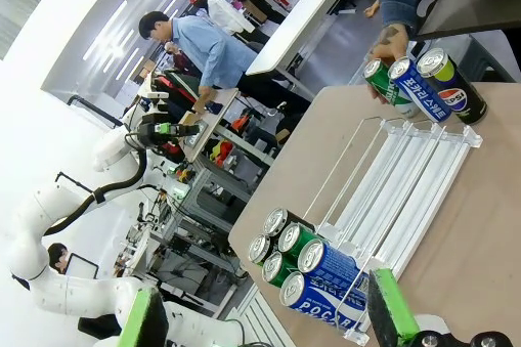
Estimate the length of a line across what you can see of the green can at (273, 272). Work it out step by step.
Real size: about 4.6 cm
Edge pixels: (265, 281), (285, 261)
Size in the image = sqrt((285 - 265)^2 + (281 - 261)^2) = 28 px
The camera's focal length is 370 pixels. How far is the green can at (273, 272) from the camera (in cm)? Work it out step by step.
Distance = focal length * real size / size in the image = 370 * 4.6 / 28 = 60.8 cm
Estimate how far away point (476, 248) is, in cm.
46.5
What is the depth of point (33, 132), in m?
2.85
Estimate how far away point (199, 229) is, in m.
2.95
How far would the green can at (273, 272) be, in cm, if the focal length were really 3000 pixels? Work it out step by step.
Distance = focal length * real size / size in the image = 3000 * 4.6 / 28 = 492.9 cm
